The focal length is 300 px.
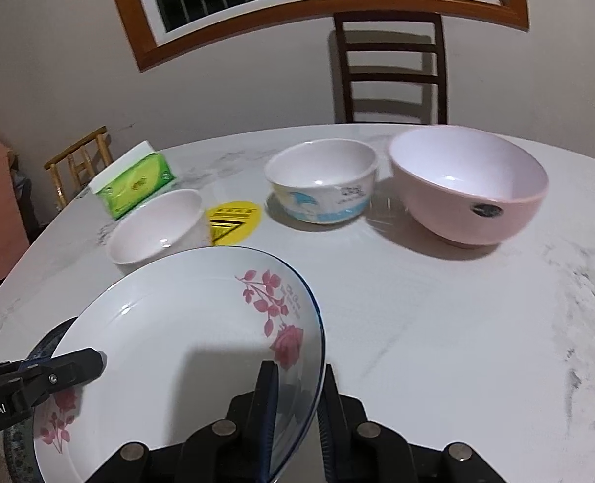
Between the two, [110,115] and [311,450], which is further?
[110,115]

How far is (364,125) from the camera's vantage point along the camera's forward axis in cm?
53.3

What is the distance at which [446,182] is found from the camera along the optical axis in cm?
29.3

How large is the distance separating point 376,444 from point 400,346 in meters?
0.14

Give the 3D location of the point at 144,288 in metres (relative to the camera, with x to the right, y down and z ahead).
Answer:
(-0.102, 0.028, 0.180)

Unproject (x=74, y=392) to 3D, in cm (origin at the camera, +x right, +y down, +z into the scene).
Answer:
(-13.7, 8.5, 12.8)

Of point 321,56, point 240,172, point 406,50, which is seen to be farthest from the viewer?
point 321,56

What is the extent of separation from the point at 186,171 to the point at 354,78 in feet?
2.17

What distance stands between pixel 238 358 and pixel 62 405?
118mm

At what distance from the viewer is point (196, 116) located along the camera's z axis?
3.892 feet

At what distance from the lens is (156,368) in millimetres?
149

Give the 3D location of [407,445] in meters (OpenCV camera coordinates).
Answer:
(0.029, 0.052, 0.061)

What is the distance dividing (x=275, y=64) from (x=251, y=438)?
1177 millimetres

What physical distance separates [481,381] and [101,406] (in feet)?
0.80

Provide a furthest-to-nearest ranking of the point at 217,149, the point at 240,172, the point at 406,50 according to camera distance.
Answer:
the point at 406,50
the point at 217,149
the point at 240,172

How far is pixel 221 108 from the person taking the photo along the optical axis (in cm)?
114.6

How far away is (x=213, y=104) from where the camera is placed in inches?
44.91

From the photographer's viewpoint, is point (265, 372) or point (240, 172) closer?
point (265, 372)

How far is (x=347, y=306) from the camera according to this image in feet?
0.75

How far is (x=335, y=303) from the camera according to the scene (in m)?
0.23

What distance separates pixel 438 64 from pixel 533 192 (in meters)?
0.79

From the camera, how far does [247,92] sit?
108.4 centimetres

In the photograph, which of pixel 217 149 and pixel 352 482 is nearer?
pixel 352 482
